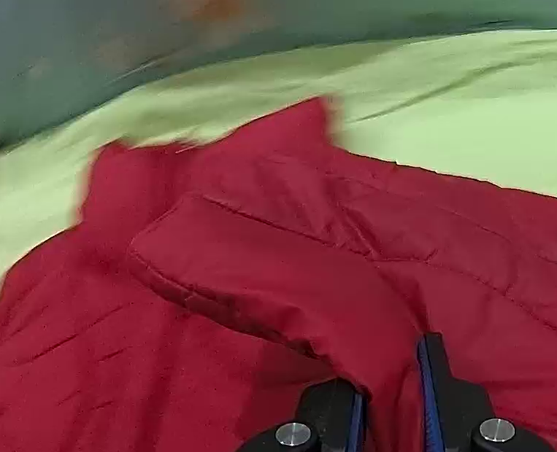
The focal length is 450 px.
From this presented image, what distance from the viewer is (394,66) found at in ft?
1.235

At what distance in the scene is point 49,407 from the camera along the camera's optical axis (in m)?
0.290

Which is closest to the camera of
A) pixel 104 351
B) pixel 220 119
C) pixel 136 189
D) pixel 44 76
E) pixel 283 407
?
pixel 283 407

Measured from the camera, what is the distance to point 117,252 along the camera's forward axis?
36.9 centimetres

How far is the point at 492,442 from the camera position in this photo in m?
0.065

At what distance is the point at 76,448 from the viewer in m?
0.265

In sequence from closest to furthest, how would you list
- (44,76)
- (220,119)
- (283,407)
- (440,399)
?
(440,399) < (283,407) < (220,119) < (44,76)

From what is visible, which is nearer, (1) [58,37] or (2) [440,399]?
(2) [440,399]

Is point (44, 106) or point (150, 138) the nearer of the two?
point (150, 138)

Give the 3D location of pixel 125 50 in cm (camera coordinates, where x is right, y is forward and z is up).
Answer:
(-18.5, 47.1, 19.7)

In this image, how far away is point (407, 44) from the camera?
0.370 meters

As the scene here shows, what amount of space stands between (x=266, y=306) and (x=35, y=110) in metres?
0.621

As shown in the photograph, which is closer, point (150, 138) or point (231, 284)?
point (231, 284)

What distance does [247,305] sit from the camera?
0.115 meters

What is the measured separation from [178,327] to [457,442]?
259 millimetres

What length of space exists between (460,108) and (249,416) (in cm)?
28.5

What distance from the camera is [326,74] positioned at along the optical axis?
1.343 ft

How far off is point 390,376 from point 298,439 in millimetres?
30

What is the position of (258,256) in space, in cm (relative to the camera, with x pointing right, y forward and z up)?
(-0.6, 12.4, -0.8)

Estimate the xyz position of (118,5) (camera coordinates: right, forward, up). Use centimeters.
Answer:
(-18.5, 42.2, 23.1)

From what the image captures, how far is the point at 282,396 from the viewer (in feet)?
0.748

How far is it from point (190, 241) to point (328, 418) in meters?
0.068

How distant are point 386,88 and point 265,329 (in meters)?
0.322
